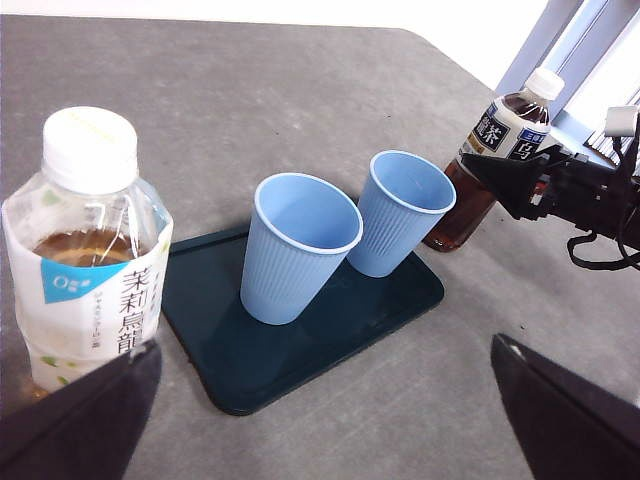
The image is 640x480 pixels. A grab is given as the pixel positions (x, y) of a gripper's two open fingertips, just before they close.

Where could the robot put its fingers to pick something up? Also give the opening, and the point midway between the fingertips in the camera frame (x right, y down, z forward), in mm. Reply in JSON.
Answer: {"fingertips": [[238, 236], [353, 266]], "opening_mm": 90, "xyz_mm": [-23, 8, 338]}

